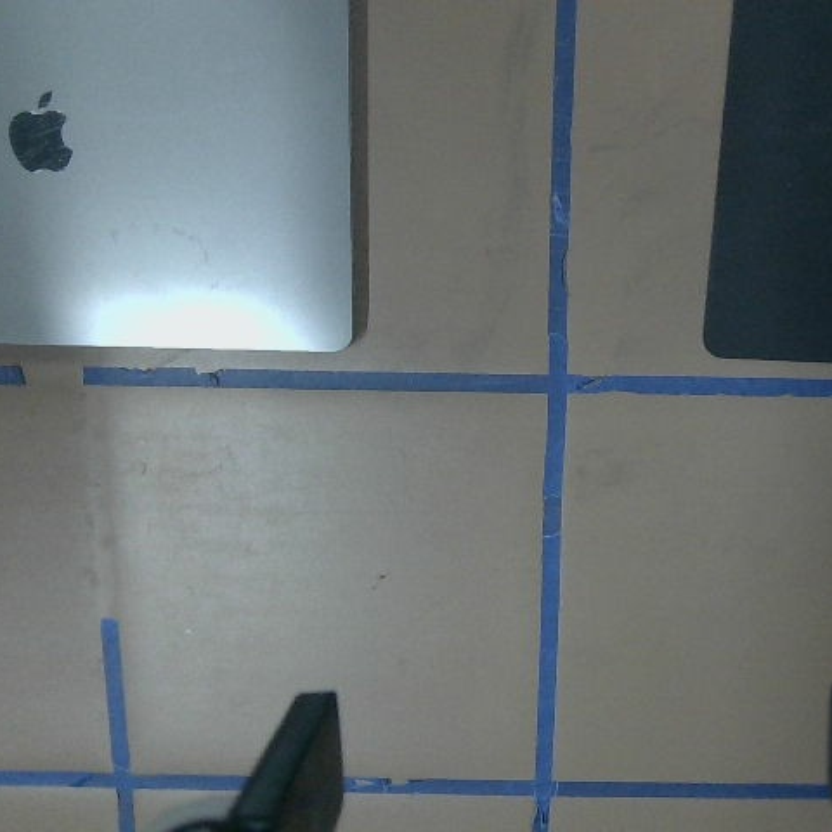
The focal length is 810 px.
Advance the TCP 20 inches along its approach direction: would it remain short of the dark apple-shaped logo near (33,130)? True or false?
false
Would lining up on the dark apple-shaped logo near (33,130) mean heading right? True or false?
false
